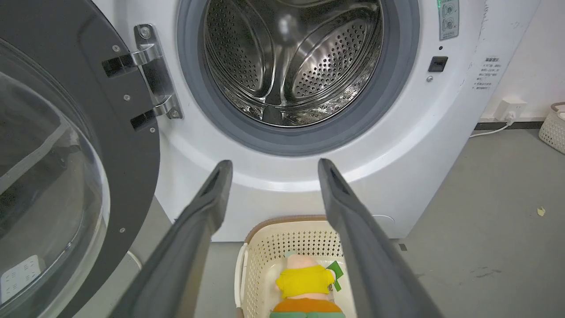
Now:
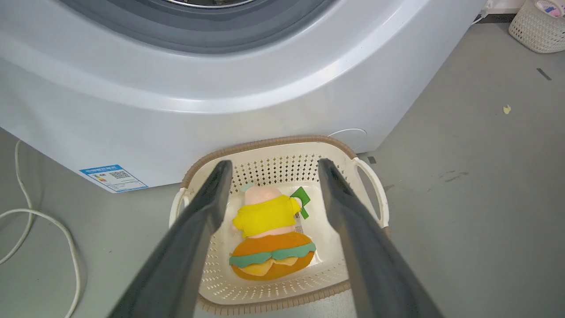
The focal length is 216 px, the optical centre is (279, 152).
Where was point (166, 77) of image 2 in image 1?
[254, 166]
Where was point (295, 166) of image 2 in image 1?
[331, 241]
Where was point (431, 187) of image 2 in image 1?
[463, 281]
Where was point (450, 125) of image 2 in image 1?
[480, 222]
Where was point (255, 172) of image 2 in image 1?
[297, 241]
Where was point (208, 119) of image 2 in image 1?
[273, 194]
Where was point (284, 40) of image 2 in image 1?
[331, 151]
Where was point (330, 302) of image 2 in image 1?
out of view
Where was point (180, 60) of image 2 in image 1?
[266, 158]
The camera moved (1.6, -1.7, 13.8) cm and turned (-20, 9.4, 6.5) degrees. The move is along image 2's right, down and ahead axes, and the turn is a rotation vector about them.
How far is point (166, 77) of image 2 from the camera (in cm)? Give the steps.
Match in image 1: (254, 166)
Lens distortion: small
With the camera's turn undone = (254, 166) rotated by (20, -9.4, -6.5) degrees = (212, 93)
Parallax in x = 212 − 166 = 46 px
Pixels from centre = 212 − 279 = -67 px
Depth = (focal length × move right − pixels from centre × move ahead) / parallax = (216 × 1.6 − (-67) × 13.8) / 46 = (345.6 − (-924.6)) / 46 = 1270.2 / 46 = 27.6 cm
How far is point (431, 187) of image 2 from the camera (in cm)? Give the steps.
Match in image 1: (463, 281)
Lens distortion: too large to triangulate
Depth ≈ 50.6 cm
